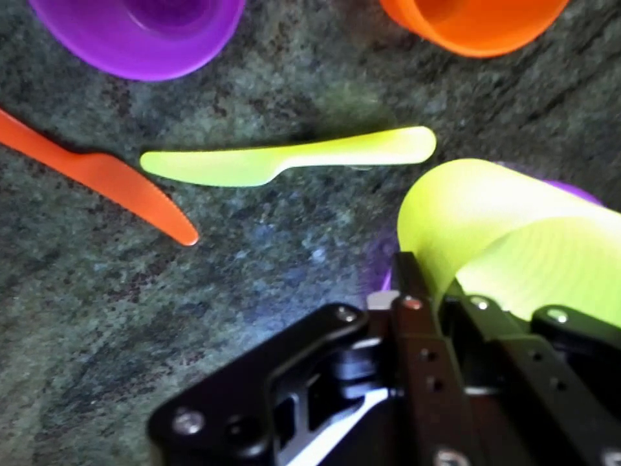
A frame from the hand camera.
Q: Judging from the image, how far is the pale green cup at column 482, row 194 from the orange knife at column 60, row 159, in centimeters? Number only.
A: 22.8
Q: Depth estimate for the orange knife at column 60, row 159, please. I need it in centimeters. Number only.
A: 26.7
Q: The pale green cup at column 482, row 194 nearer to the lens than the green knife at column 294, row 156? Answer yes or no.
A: Yes.
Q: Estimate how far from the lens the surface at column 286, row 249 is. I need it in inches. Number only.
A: 12.2
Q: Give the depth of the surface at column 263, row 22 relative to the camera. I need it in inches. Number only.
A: 10.1
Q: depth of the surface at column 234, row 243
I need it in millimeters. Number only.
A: 304
